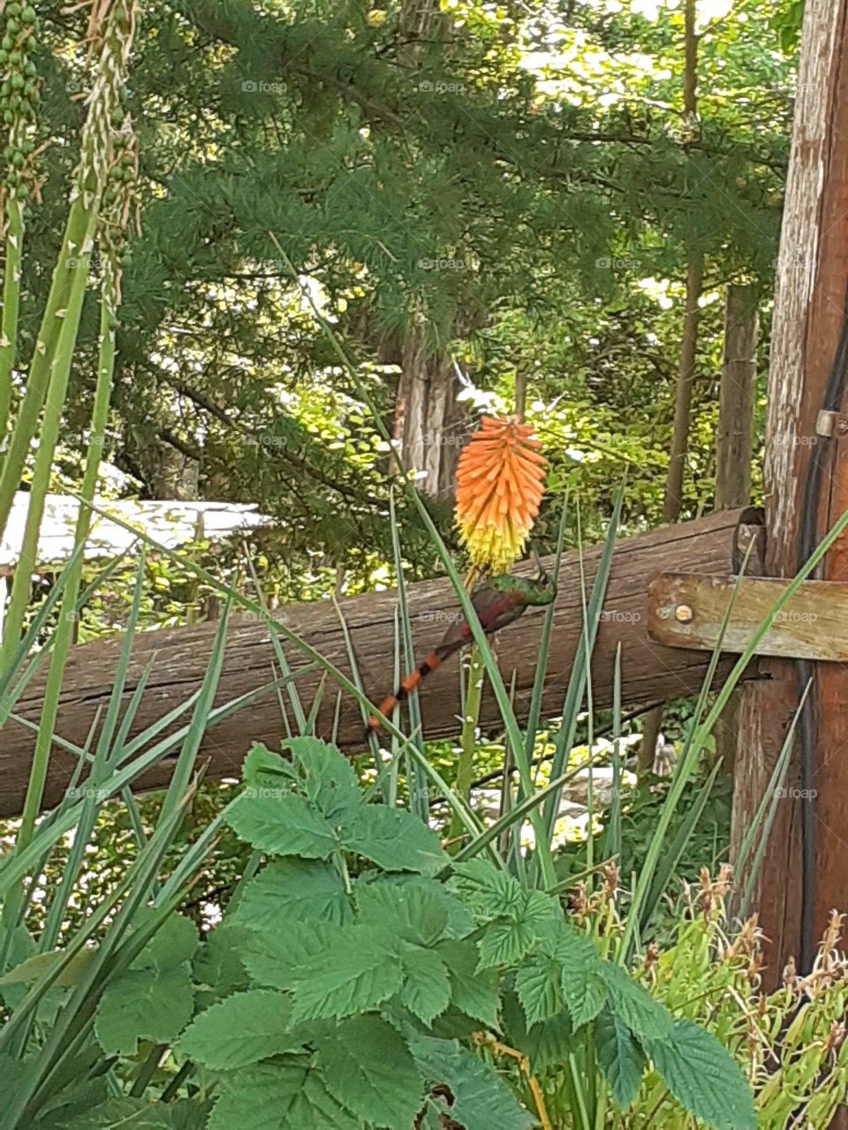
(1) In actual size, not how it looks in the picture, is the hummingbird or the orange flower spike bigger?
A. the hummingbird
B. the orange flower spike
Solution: A
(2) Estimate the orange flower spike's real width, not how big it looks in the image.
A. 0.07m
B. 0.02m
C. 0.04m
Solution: A
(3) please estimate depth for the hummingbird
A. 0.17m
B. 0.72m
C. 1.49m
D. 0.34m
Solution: C
